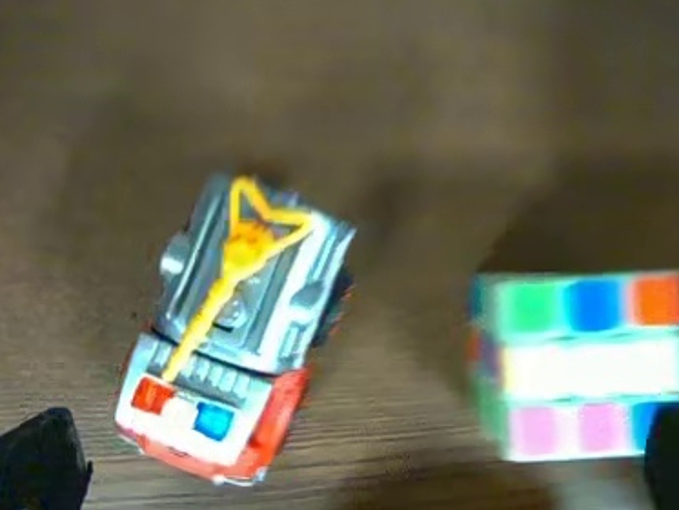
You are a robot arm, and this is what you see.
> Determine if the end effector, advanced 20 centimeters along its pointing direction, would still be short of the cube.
no
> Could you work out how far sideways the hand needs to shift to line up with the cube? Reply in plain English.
My estimate is 6.6 centimeters to the right.
